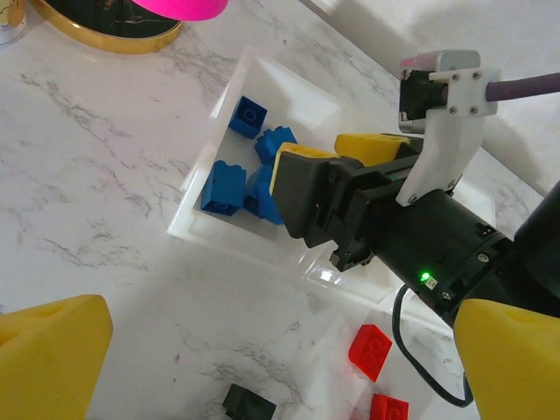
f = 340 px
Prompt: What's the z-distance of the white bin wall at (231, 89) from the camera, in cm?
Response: 29.8 cm.

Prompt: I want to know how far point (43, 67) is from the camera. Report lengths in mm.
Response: 302 mm.

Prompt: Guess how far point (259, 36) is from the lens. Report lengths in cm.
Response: 43.8 cm.

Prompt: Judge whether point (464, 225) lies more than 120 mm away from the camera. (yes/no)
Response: Yes.

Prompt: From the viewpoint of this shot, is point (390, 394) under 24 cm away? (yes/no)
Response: No.

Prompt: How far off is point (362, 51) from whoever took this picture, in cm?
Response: 55.6 cm.

